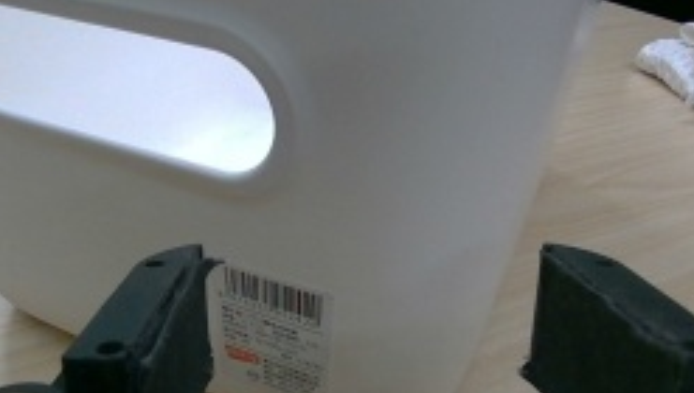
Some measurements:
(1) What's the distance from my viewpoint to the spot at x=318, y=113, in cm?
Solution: Looks like 11.4 centimetres.
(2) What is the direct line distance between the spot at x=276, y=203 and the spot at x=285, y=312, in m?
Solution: I'd say 0.029 metres.
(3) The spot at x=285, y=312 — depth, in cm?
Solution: The camera is 14.2 centimetres from the spot at x=285, y=312.
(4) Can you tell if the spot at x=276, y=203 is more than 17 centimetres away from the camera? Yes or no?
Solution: No.
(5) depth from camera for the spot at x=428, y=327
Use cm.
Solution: I'd say 14.4 centimetres.
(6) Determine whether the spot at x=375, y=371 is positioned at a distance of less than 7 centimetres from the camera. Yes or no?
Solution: No.
